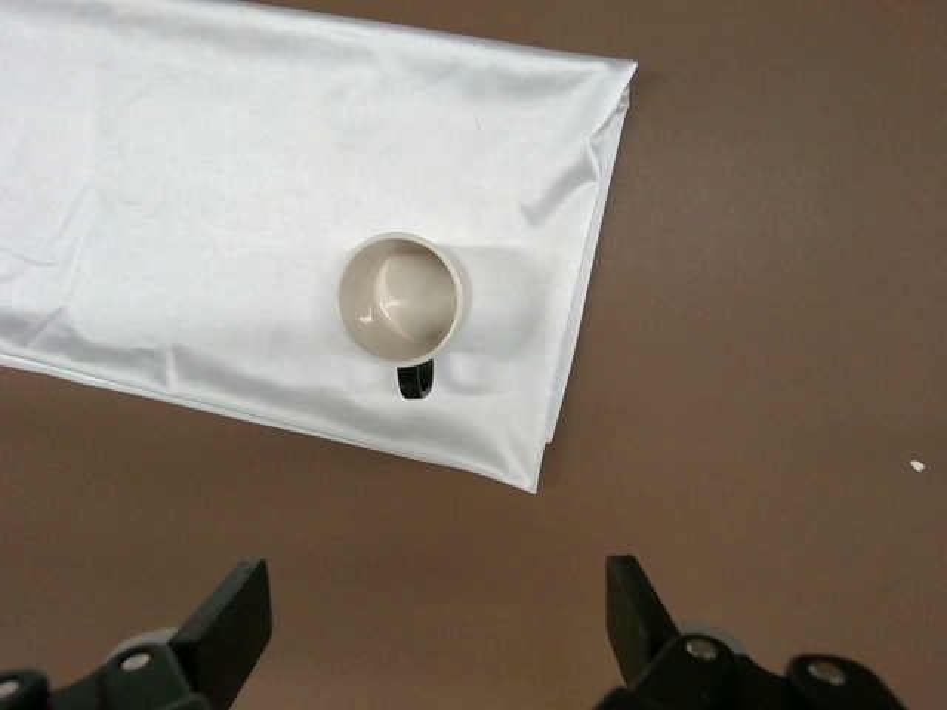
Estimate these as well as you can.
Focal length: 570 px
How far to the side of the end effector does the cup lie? 5.1 centimetres left, more or less.
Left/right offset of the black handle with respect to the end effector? 3.4 centimetres left, roughly.
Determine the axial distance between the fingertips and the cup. It's 33.8 centimetres.
